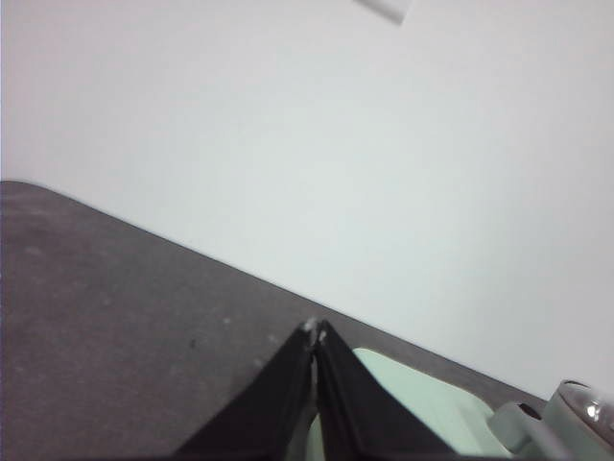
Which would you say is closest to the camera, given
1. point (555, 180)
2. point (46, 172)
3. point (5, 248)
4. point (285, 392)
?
point (285, 392)

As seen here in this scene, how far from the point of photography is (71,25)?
2.116 ft

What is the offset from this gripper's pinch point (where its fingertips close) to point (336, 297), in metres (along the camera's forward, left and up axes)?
(0.650, -0.038, -0.088)

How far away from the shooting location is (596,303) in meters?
0.807

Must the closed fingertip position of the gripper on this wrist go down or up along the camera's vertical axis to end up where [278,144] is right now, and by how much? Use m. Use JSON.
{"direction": "up", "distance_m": 0.170}

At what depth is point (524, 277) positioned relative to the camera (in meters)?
0.785

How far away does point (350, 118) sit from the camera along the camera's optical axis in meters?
0.701

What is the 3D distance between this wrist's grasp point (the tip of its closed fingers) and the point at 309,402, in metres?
0.021

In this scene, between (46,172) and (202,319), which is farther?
(46,172)

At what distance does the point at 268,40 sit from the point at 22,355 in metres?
0.529

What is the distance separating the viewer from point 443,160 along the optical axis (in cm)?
72.5

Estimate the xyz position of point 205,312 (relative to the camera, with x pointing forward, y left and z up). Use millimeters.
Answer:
(555, 138, -104)

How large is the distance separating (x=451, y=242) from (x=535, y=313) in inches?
8.55

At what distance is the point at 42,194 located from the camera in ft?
2.186

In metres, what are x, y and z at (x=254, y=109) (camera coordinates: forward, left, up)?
(0.689, 0.094, 0.193)

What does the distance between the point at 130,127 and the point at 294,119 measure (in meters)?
0.255

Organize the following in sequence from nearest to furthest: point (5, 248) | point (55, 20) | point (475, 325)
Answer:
point (5, 248)
point (55, 20)
point (475, 325)

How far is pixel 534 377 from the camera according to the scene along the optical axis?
2.748 ft

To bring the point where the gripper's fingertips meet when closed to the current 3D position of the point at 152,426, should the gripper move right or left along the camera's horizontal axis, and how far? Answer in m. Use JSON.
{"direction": "left", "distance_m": 0.128}

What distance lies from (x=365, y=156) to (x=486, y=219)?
241mm

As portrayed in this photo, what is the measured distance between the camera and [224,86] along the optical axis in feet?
2.227

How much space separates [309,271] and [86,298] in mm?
374

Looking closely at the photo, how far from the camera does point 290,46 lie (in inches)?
26.41

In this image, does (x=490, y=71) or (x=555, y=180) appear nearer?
(x=490, y=71)

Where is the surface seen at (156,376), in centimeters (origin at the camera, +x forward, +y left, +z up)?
(40.1, 14.4, -13.3)

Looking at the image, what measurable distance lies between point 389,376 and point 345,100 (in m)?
0.446

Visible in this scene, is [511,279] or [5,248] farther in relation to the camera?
[511,279]
